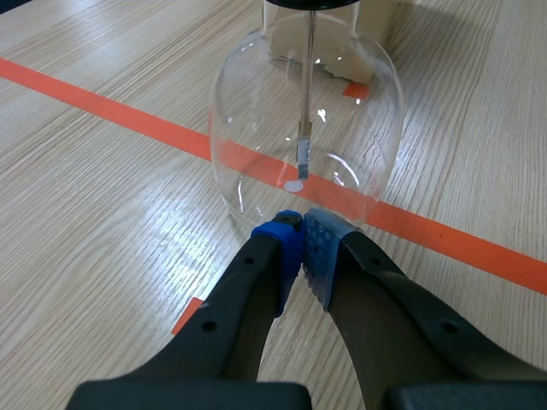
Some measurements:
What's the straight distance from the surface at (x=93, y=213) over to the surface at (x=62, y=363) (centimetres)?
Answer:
8.4 centimetres
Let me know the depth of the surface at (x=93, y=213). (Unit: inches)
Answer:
7.8 inches
